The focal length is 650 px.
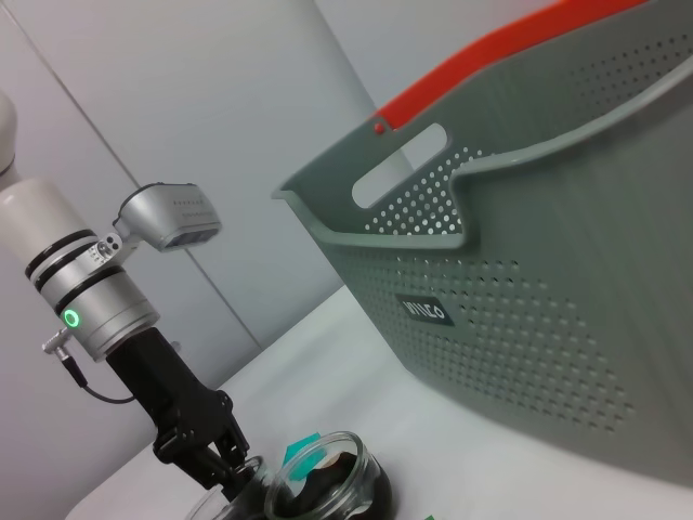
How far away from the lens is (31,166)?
71.4 cm

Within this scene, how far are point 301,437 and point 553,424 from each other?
27.0 centimetres

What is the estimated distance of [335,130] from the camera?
32.94 inches

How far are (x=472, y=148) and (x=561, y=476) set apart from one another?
12.70 inches

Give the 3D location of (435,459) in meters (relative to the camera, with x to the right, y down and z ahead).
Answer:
(0.056, 0.134, 0.448)

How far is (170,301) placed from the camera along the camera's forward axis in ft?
2.60

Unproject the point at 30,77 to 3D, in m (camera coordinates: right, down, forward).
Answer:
(-0.341, -0.197, 0.701)

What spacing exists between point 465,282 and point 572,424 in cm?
9.9

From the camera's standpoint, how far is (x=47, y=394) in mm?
750

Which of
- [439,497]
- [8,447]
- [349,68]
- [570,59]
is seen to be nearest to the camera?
[439,497]

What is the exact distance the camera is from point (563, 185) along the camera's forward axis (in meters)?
0.24

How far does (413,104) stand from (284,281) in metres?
0.34

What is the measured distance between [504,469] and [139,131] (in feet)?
1.83

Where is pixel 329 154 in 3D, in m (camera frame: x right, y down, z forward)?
(-0.020, -0.092, 0.551)

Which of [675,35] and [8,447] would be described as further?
[8,447]

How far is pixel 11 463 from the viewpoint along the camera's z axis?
745 millimetres

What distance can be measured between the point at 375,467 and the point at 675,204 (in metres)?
0.27

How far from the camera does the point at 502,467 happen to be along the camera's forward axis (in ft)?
1.32

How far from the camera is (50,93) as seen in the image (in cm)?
71.1

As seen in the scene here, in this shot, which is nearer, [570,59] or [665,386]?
[665,386]

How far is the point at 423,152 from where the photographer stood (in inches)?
32.21

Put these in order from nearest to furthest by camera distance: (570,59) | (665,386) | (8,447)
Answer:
1. (665,386)
2. (570,59)
3. (8,447)

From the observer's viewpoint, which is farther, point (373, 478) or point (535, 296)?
point (373, 478)
